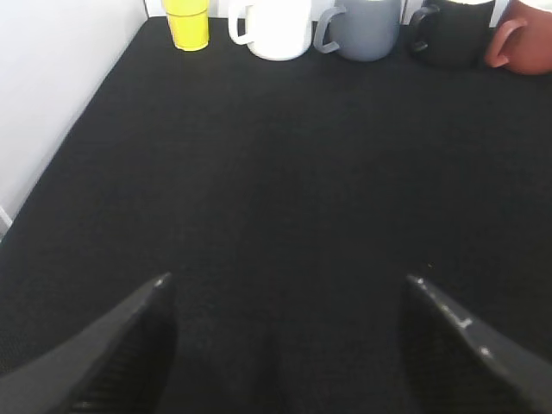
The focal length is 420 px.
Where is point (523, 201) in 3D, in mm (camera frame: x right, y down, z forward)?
(207, 7, 359)

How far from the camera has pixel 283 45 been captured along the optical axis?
0.515 m

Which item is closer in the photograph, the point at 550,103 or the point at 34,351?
the point at 34,351

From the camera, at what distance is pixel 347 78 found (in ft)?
1.636

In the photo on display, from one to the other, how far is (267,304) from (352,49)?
1.151 feet

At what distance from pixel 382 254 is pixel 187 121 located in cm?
24.4

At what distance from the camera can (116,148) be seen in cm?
41.4

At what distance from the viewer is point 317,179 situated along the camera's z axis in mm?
380

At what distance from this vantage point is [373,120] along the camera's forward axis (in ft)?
1.446

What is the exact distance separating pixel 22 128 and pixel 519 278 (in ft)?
1.443

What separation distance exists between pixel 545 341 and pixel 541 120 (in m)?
0.253

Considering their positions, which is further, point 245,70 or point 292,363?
point 245,70

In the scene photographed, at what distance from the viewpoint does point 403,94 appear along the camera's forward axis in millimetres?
473

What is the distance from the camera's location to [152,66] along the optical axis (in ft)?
1.714

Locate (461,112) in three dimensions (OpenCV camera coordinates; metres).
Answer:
(0.193, -0.084, 0.447)

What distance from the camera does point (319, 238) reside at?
33.4 cm

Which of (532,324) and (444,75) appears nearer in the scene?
(532,324)
